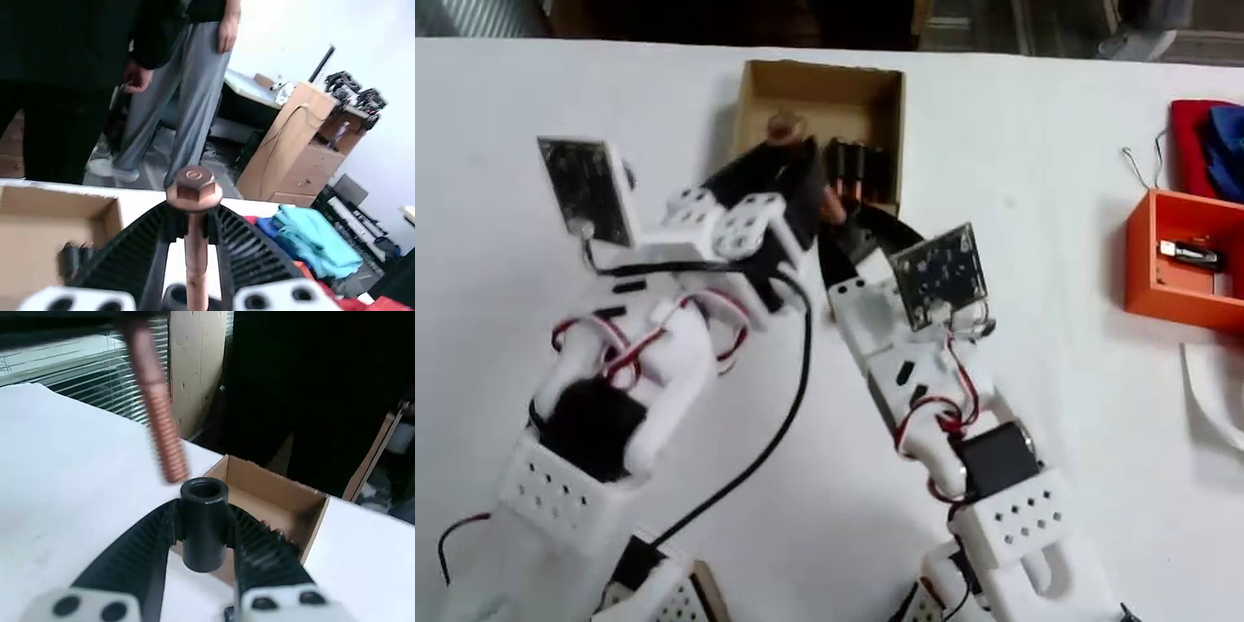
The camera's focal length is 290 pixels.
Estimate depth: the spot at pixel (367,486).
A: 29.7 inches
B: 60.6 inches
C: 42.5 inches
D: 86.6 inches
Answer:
B
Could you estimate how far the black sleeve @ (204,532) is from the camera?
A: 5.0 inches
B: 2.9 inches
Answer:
A
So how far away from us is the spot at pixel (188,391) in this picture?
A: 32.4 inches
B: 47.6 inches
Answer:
B
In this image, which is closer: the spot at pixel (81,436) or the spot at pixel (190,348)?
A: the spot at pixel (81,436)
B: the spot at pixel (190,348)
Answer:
A
